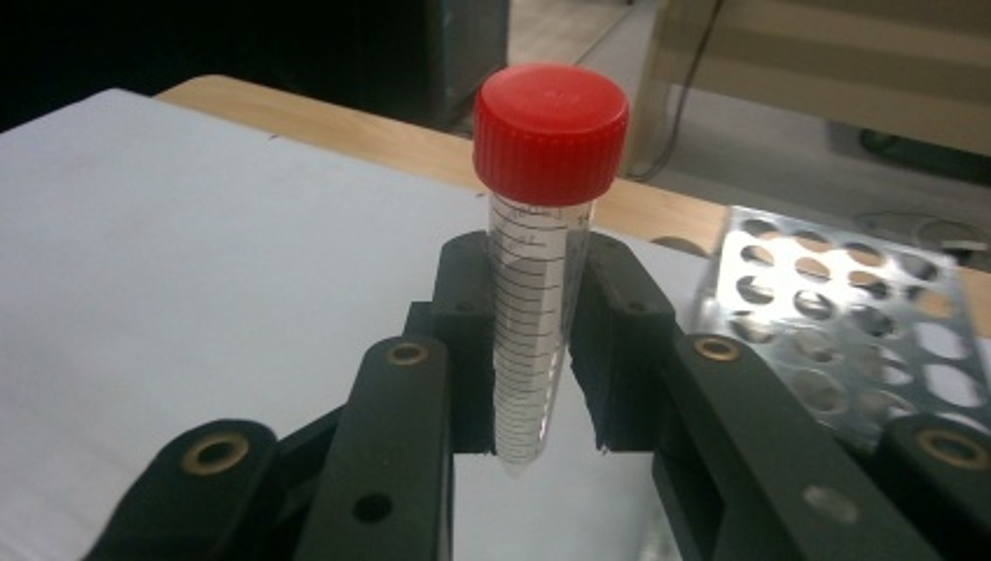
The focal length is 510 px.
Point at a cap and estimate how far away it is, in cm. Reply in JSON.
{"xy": [552, 111], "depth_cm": 6.2}
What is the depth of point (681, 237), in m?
0.394
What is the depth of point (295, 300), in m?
0.307
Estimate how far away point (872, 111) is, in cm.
122.5
